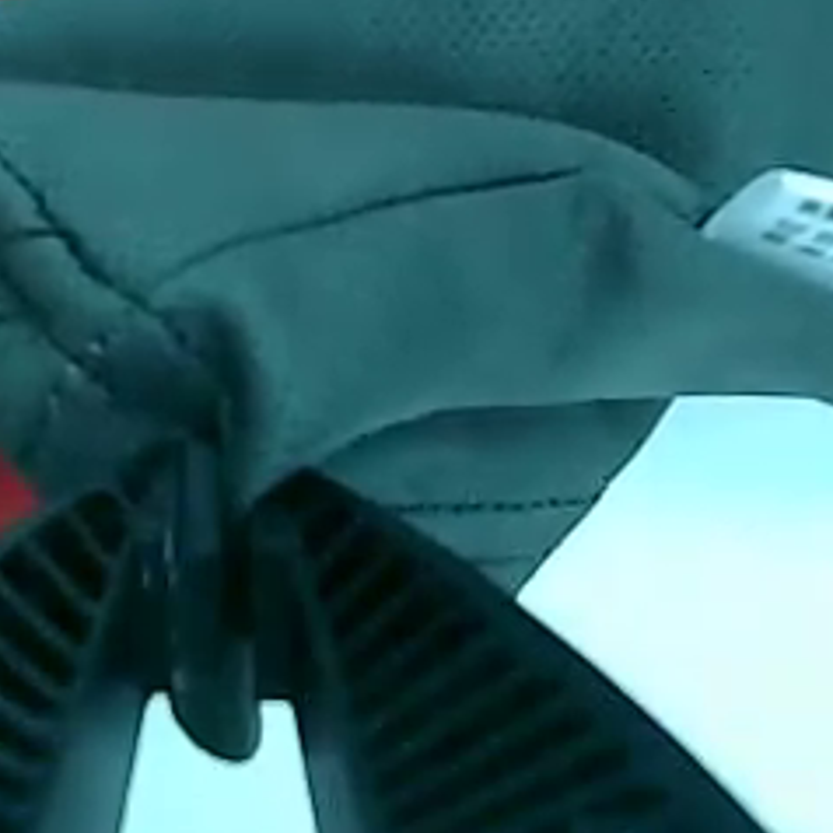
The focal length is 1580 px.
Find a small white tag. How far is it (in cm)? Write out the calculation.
Pixel: (820, 222)
Edge pixels: (804, 279), (828, 180)
Span in pixels = √((828 - 804)² + (279 - 180)²) = 102 px
True span ≈ 1.1 cm
Distance = focal length × true span / span in pixels = 1580 × 1.1 / 102 = 17.0 cm
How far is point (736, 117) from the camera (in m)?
0.158
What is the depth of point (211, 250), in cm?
14.1
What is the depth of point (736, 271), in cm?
15.7
